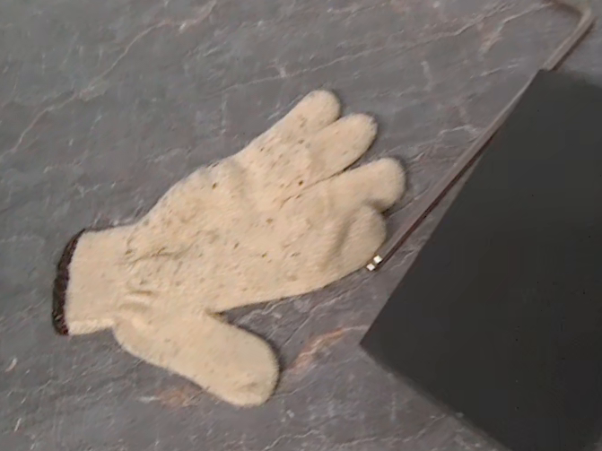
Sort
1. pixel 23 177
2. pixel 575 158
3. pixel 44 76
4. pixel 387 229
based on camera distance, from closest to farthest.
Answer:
1. pixel 575 158
2. pixel 387 229
3. pixel 23 177
4. pixel 44 76

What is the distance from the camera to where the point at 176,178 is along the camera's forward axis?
40.7 centimetres

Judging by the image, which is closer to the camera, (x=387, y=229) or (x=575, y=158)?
(x=575, y=158)

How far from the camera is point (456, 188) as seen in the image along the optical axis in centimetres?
31.3

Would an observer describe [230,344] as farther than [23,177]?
No

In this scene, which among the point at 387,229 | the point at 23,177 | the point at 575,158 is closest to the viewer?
the point at 575,158

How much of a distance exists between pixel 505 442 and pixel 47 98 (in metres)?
0.446

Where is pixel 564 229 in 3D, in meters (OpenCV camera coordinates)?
(0.114, 0.002, 0.249)

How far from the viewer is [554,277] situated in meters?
0.242

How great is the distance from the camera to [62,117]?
495 mm

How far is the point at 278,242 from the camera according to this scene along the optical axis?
13.32 inches

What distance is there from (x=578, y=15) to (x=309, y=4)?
0.183 m

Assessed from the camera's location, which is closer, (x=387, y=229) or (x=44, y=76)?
(x=387, y=229)

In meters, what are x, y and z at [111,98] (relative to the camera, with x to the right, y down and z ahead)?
(-0.142, -0.090, 0.478)

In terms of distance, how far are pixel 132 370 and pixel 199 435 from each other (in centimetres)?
6.1

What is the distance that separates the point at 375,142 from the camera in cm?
35.0

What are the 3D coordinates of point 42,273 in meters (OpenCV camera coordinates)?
(-0.170, 0.031, 0.418)

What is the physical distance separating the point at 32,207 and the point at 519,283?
35.5 centimetres

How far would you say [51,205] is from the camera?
0.449m

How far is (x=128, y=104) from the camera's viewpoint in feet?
1.532

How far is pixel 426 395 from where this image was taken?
0.832 feet

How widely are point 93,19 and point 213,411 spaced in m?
0.370

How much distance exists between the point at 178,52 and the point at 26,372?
0.238 metres
